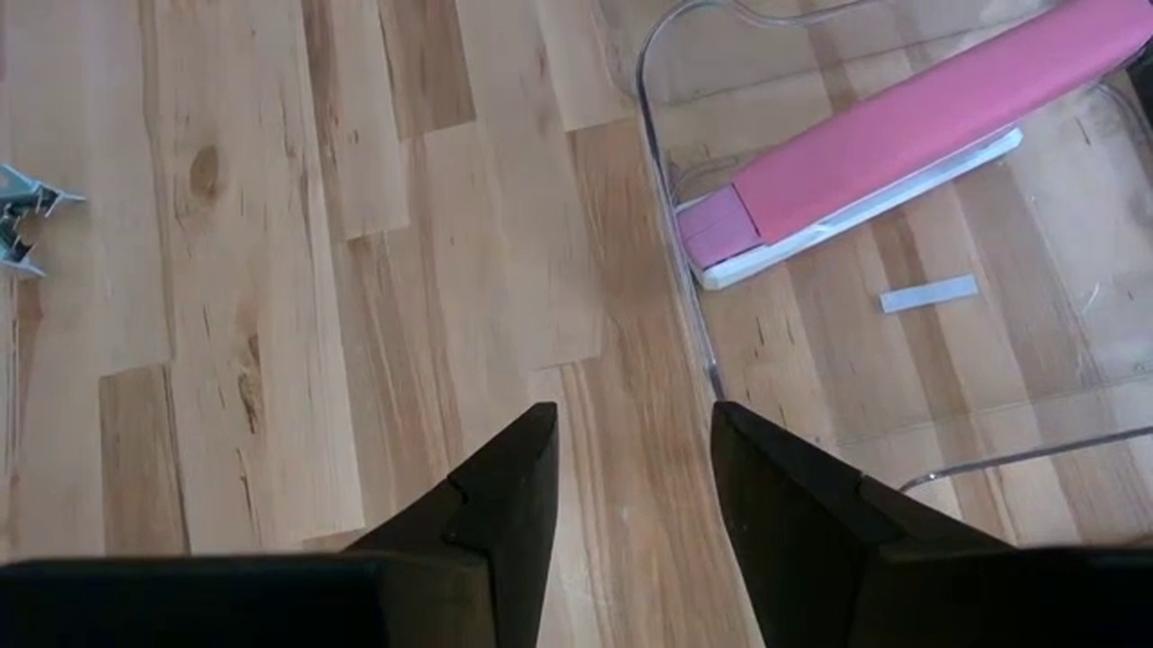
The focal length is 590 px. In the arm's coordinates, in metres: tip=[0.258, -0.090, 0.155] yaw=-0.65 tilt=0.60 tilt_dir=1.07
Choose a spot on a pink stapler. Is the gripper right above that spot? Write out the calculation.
Pink stapler: pixel (930, 128)
Spot straight below the gripper: (648, 449)
Offset right in the image: about 0.107 m
Offset up in the image: about 0.112 m
Image right, in the arm's axes = (cos(yaw), sin(yaw)) = (cos(-0.65), sin(-0.65)) = (0.796, -0.605)
Image up, in the arm's axes = (-sin(yaw), cos(yaw)) = (0.605, 0.796)
Move = offset right * image right + offset up * image up = 0.107 * (0.796, -0.605) + 0.112 * (0.605, 0.796) = (0.153, 0.024) m
New position = tip + move = (0.258, -0.090) + (0.153, 0.024) = (0.411, -0.066) m
Distance to move = sqrt(0.153^2 + 0.024^2) = 0.155 m
Lined up (within 0.02 m)? 0.155 >= 0.02, so no
